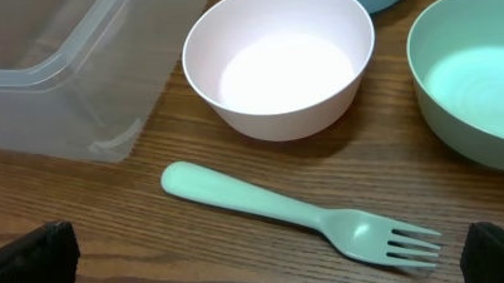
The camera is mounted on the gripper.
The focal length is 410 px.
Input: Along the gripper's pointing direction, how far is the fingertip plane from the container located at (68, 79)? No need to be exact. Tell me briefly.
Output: Approximately 4 inches.
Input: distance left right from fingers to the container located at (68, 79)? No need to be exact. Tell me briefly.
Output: 4 inches to the left to line up with the container located at (68, 79).
